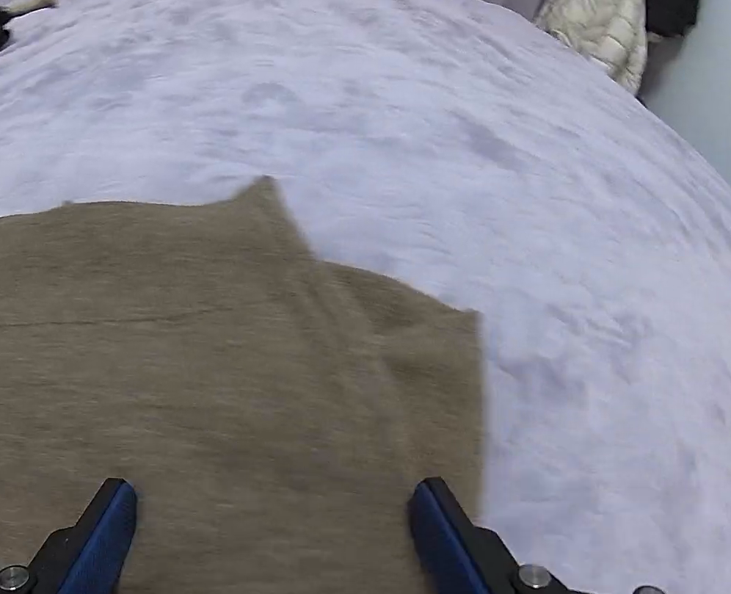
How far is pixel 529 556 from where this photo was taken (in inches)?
4.50

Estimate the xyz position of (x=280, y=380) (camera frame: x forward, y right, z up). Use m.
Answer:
(0.133, -0.025, -0.025)

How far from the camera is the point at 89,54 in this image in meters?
0.325

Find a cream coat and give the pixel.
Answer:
(600, 16)

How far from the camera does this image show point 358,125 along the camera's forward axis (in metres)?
0.269

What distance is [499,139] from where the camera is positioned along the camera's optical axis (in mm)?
287

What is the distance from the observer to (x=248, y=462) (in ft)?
0.371

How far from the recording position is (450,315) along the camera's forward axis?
0.537 feet

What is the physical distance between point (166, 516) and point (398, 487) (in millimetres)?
63

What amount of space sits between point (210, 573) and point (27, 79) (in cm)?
40.9

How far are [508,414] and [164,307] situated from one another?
127mm

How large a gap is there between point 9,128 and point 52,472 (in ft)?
0.874

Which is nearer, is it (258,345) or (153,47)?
(258,345)

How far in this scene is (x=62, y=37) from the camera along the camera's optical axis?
420 mm

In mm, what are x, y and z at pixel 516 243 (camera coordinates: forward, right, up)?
(216, 76, 28)

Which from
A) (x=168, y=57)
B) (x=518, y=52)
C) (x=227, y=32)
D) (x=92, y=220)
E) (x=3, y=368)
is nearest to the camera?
(x=3, y=368)

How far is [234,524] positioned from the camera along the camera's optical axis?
0.329 ft

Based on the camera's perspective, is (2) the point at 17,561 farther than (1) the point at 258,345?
No
